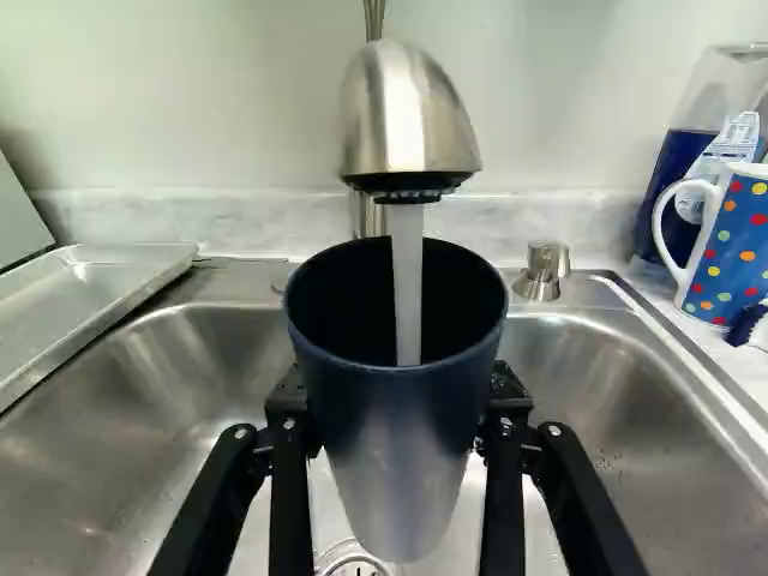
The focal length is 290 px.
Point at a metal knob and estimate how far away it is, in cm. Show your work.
Pixel: (543, 271)
Opposite edges: (532, 300), (555, 241)
Apparent size = sqrt((555 - 532)^2 + (300 - 241)^2) = 63 px
True size ≈ 7.0 cm
Depth = focal length * true size / apparent size = 290 * 7.0 / 63 = 32.2 cm
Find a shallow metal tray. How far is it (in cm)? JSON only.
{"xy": [102, 294], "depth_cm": 35.4}
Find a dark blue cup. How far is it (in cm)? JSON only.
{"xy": [391, 450], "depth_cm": 8.9}
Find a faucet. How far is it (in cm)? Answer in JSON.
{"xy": [406, 115], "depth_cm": 8.8}
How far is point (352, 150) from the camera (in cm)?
9.4
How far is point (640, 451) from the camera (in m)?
0.274
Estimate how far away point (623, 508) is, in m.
0.281
